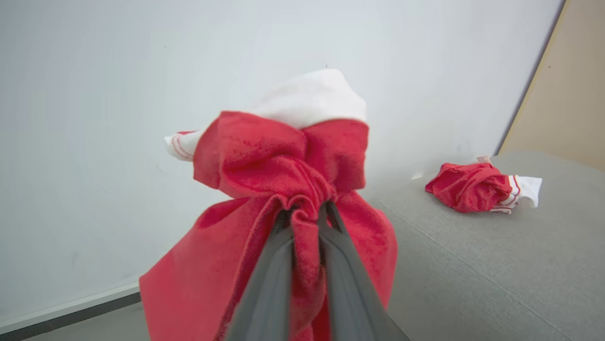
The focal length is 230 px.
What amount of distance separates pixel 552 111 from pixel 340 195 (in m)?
1.72

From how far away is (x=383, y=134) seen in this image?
2.682ft

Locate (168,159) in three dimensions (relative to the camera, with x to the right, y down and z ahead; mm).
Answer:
(-292, -46, 494)

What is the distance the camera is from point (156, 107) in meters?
0.44

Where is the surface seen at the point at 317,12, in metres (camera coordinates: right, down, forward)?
(0.032, -0.385, 0.512)

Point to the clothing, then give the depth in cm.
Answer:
(283,189), 8.4 cm

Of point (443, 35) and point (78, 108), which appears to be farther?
point (443, 35)

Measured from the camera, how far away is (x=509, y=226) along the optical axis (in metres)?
0.45

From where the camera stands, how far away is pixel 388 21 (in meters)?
0.61

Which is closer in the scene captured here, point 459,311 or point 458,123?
point 459,311

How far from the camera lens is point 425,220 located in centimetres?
48.3

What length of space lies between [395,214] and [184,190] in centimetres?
49.4

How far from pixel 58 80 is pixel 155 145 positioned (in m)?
0.18

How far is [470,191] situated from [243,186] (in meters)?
0.52

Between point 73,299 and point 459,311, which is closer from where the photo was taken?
point 459,311

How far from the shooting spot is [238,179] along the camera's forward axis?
8.8cm

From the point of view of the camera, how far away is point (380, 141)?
82.6 centimetres

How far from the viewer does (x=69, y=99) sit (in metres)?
0.37
